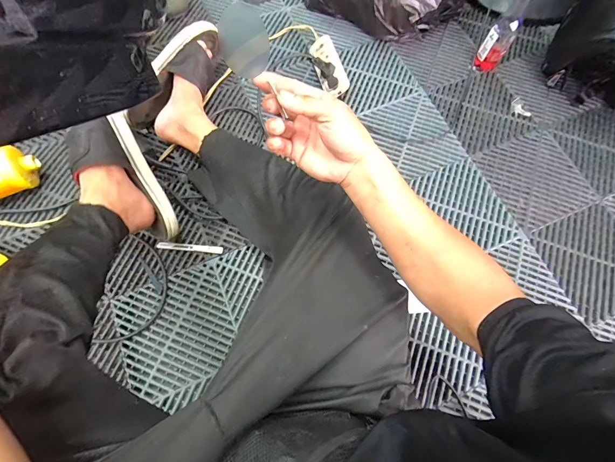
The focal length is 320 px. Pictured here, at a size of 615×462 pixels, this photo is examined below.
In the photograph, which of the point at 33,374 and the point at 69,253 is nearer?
the point at 33,374

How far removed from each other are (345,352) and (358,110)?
553mm

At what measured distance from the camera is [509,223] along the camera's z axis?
2.146 feet

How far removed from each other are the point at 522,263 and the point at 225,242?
58.0 centimetres

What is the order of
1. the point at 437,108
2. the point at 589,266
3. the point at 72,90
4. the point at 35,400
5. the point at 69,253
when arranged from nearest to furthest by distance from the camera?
the point at 35,400, the point at 69,253, the point at 72,90, the point at 589,266, the point at 437,108

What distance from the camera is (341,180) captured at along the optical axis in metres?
0.366

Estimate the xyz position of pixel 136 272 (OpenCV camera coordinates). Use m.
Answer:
(-0.328, 0.079, 0.622)

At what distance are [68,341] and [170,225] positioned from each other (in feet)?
0.859

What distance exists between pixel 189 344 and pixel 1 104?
19.16 inches

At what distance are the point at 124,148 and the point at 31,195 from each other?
11.97 inches

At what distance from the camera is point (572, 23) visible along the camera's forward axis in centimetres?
69.3

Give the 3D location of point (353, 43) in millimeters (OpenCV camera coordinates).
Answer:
(116, -475, 820)

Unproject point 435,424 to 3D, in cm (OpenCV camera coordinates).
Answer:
(11.8, 17.7, 29.7)

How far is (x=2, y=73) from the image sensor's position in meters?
0.495

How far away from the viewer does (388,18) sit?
74.2cm

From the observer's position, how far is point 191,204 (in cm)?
67.1

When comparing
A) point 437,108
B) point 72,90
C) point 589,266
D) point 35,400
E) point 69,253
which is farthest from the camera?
point 437,108

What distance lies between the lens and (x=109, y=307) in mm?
598

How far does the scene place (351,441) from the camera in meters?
0.351

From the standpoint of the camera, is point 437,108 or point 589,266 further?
point 437,108

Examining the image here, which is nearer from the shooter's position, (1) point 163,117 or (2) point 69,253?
(2) point 69,253

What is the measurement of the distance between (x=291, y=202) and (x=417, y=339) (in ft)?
1.115

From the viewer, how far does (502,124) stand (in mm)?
737
